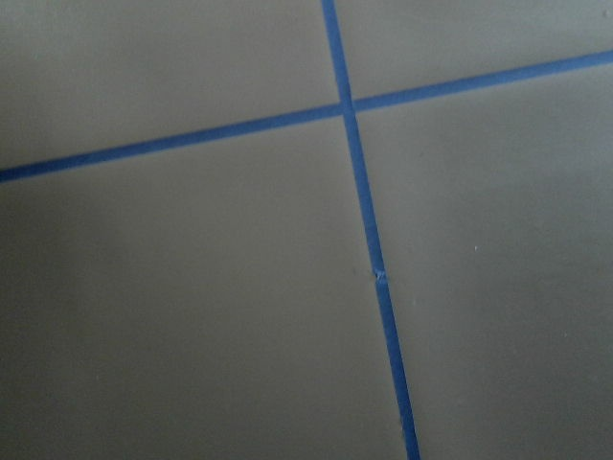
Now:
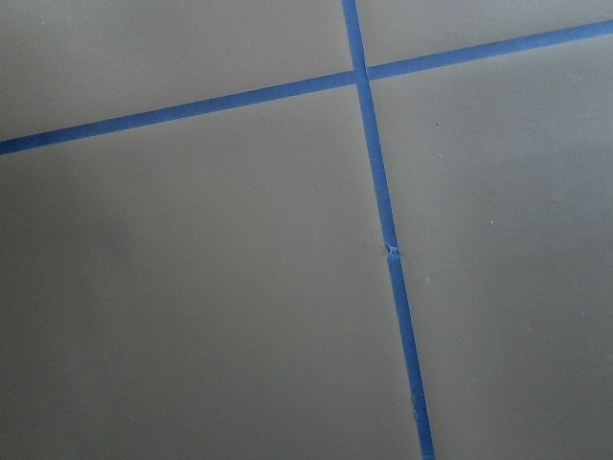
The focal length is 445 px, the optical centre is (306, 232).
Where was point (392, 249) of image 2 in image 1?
[379, 274]
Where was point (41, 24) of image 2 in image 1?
[35, 57]
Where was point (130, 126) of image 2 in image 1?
[123, 157]
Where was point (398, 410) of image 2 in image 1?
[387, 432]
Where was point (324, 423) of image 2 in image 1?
[315, 445]
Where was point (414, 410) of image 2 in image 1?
[402, 432]
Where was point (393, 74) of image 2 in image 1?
[378, 106]
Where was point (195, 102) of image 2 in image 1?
[187, 133]
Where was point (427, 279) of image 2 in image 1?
[414, 303]
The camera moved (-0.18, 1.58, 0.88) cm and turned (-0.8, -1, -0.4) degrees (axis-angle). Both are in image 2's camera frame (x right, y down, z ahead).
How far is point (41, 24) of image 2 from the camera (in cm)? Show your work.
Same point in image 1: (35, 57)
Lens distortion: small
Corrected for the turn = (35, 57) rotated by (0.8, 1, 0.4) degrees = (45, 50)
Shift in y = 50 - 24 = 26 px
Pixels from centre = 50 - 232 = -182 px
Depth = (focal length × move down - pixels from centre × move ahead) / shift = (445 × 1.58 - (-182) × 0.88) / 26 = (703.1 - (-160.16)) / 26 = 863.26 / 26 = 33.2 cm
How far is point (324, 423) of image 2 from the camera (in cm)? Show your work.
Same point in image 1: (315, 445)
Lens distortion: small
Corrected for the turn = (315, 445) rotated by (0.8, 1, 0.4) degrees = (321, 438)
Shift in y = 438 - 423 = 15 px
Pixels from centre = 438 - 232 = 206 px
Depth = (focal length × move down - pixels from centre × move ahead) / shift = (445 × 1.58 - 206 × 0.88) / 15 = (703.1 - 181.28) / 15 = 521.82 / 15 = 34.8 cm
